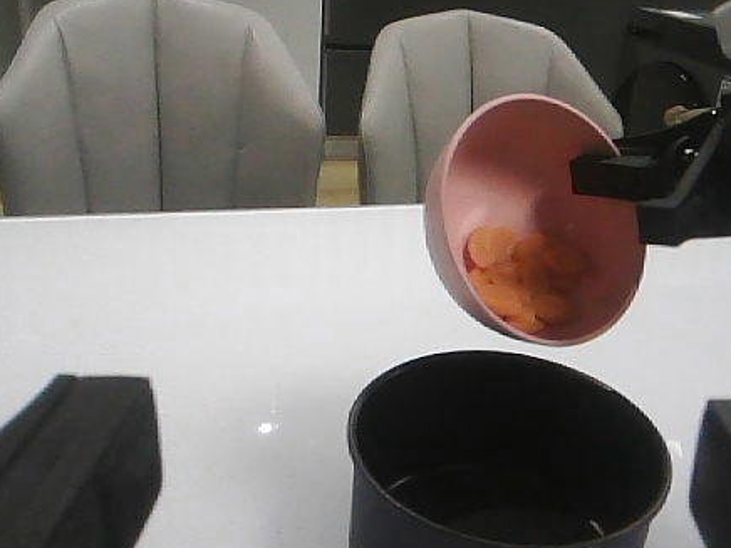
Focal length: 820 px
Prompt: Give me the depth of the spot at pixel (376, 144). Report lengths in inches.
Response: 50.4 inches.

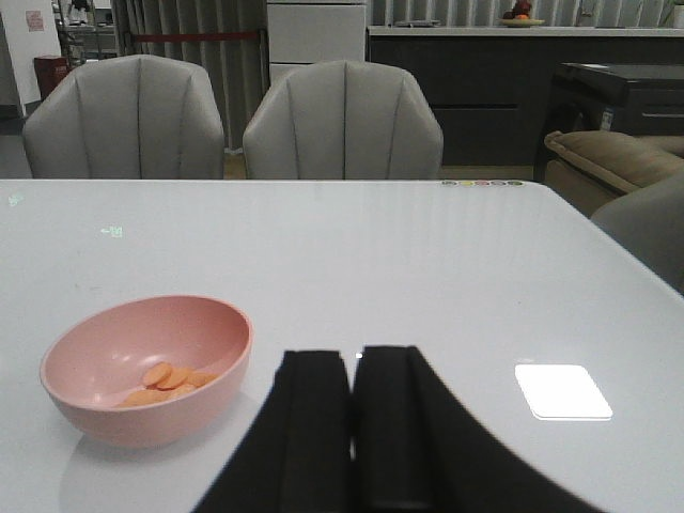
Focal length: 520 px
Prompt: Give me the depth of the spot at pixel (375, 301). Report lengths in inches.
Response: 21.0 inches.

